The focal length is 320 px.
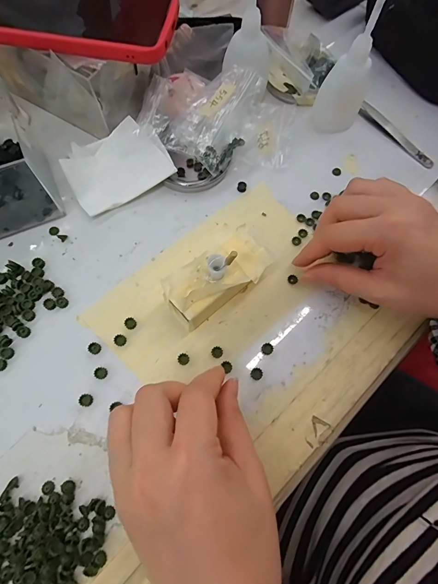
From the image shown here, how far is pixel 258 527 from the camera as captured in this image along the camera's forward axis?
15.0cm

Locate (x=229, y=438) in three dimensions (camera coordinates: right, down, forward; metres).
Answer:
(0.006, 0.083, 0.184)

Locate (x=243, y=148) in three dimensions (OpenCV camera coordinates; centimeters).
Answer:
(2.4, -13.9, 31.2)

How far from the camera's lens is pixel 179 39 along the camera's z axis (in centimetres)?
34.3

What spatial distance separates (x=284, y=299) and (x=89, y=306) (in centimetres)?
16.0

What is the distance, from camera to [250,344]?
255mm

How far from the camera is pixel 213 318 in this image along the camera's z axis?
26.1 centimetres

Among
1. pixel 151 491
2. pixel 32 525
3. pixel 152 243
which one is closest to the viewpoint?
pixel 151 491

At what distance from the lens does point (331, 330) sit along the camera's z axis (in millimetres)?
260

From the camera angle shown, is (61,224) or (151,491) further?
(61,224)

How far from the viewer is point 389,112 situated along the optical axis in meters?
0.333

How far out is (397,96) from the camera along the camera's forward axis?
35.0 centimetres

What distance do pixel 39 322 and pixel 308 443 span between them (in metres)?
0.225

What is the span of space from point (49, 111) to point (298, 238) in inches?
11.12

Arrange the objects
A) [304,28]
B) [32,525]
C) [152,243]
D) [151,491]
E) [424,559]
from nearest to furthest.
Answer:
[151,491] < [424,559] < [32,525] < [152,243] < [304,28]

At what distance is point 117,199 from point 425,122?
326mm

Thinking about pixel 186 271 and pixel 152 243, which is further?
pixel 152 243

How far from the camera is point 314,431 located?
0.765 feet

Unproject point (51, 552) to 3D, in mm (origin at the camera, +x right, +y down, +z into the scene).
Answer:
(-102, 159, 197)

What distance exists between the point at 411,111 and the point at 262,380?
327 millimetres

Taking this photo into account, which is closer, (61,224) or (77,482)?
(77,482)

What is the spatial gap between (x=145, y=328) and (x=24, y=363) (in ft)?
0.310

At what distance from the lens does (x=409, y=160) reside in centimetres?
32.3
